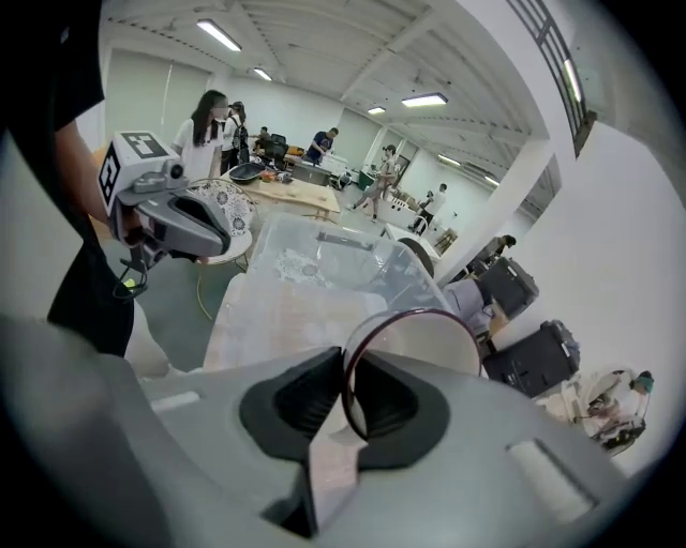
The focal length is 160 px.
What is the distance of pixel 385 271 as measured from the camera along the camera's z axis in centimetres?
56.2

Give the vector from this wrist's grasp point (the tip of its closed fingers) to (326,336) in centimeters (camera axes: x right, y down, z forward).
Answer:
(-6.1, 16.5, 39.2)

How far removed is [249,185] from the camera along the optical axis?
1424mm

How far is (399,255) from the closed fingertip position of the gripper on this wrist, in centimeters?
46.0

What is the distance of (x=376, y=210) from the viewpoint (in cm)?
416.6

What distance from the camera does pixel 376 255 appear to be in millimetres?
511

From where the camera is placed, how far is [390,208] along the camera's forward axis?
13.863 ft

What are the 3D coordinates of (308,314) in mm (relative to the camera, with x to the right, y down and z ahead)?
(-133, 152, 530)

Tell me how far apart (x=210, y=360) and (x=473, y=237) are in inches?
87.96

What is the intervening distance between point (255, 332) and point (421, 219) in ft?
17.249

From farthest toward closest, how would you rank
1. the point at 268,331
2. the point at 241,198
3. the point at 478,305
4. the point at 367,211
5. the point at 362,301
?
the point at 367,211 → the point at 478,305 → the point at 241,198 → the point at 362,301 → the point at 268,331

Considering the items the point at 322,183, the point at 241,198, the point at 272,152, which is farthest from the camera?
the point at 322,183

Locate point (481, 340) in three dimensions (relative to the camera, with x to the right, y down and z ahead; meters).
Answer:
(1.046, 0.558, 0.988)

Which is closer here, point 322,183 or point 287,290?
point 287,290

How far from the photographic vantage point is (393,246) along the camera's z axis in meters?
0.500

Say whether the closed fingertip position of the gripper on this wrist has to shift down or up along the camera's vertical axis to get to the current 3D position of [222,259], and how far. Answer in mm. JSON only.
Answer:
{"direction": "up", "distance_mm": 105}

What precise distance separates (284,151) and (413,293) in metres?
3.712

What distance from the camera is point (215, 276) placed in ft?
3.655

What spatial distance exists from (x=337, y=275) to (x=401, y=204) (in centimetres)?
443.4

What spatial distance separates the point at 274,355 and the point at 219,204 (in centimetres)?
93.1

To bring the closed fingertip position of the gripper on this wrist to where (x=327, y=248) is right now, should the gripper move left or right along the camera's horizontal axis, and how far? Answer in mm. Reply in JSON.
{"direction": "left", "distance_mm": 50}

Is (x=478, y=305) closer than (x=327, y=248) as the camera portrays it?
No

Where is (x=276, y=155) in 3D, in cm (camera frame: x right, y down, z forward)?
(-143.8, -229.5, 271.2)

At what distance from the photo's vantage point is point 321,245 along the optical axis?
44.2 cm

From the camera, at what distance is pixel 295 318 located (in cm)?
50.1

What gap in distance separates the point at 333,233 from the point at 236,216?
825 mm

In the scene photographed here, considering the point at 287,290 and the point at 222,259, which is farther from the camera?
the point at 222,259
